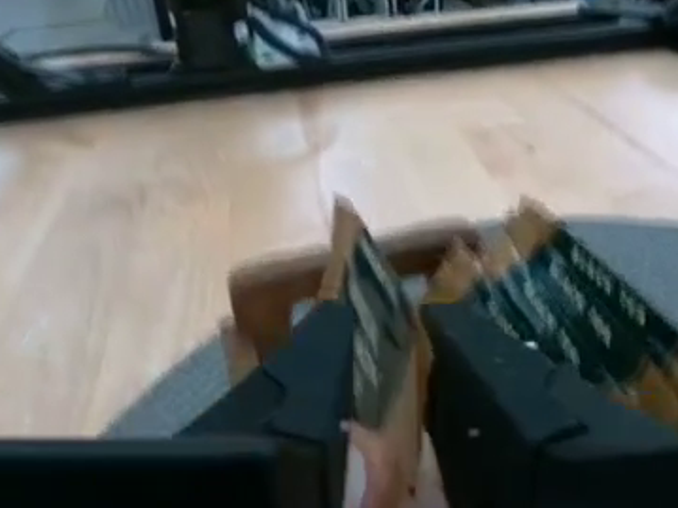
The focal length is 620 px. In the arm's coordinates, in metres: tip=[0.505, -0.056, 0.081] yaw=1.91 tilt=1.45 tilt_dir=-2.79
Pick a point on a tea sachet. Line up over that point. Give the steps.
Tea sachet: at (376, 291)
Where the gripper would land: (388, 379)
Offset right in the image ≈ -0.001 m
Offset up in the image ≈ 0.018 m
Image right, in the arm's axes = (cos(yaw), sin(yaw)) = (cos(1.91), sin(1.91)) = (-0.333, 0.943)
Image up, in the arm's axes = (-sin(yaw), cos(yaw)) = (-0.943, -0.333)
Move = offset right × image right + offset up × image up = -0.001 × (-0.333, 0.943) + 0.018 × (-0.943, -0.333) = (-0.017, -0.007) m
New position = tip + move = (0.505, -0.056) + (-0.017, -0.007) = (0.488, -0.063) m
Distance to move = √((-0.017)² + (-0.007)²) = 0.018 m
Lined up already (within 0.02 m)? 0.018 < 0.02, so yes
